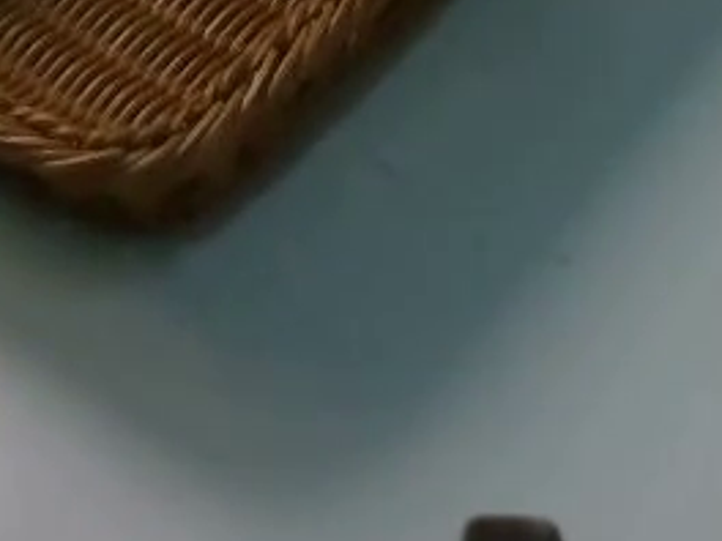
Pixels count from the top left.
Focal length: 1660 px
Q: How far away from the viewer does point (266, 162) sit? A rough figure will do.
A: 0.52 meters
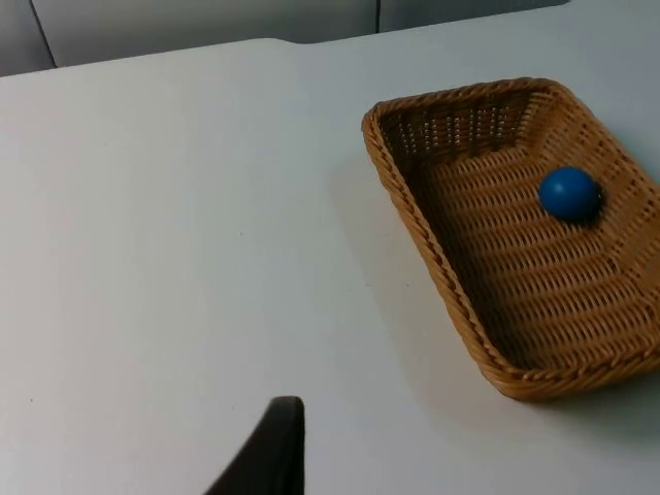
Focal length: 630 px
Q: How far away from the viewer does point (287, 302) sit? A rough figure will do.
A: 0.49 meters
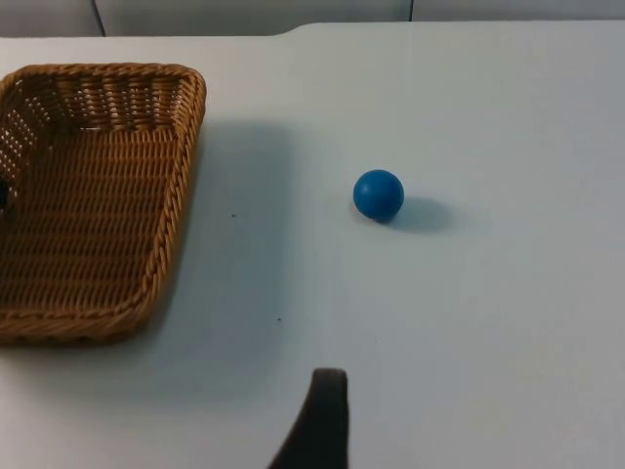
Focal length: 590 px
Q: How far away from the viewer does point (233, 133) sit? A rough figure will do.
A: 0.62 meters
